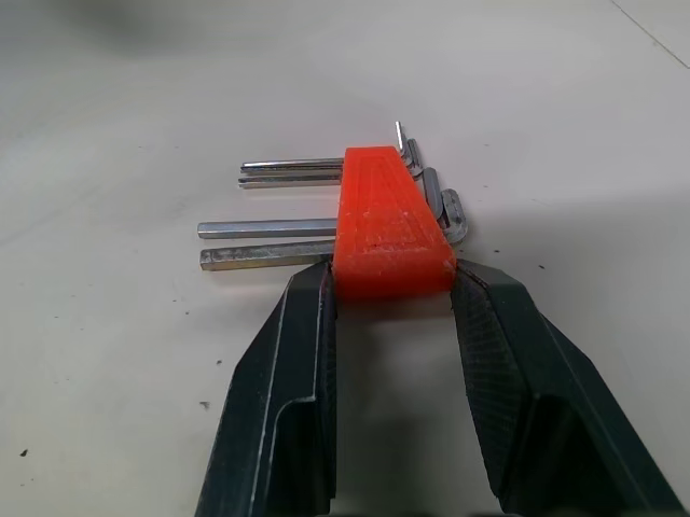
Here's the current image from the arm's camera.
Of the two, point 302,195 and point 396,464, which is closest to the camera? Comparing point 302,195 and point 396,464, the smaller distance from the camera belongs to point 396,464.
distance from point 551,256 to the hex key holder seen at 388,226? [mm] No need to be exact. The 3D distance between point 551,256 and the hex key holder seen at 388,226 comes to 42 mm.
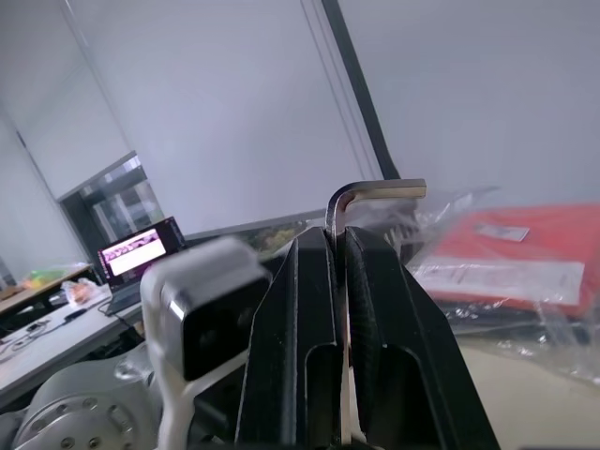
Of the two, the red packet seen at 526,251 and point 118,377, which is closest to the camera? Comparing the red packet seen at 526,251 and point 118,377, the smaller distance from the camera belongs to point 118,377.
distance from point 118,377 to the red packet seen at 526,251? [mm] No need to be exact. The 3D distance between point 118,377 and the red packet seen at 526,251 comes to 406 mm.
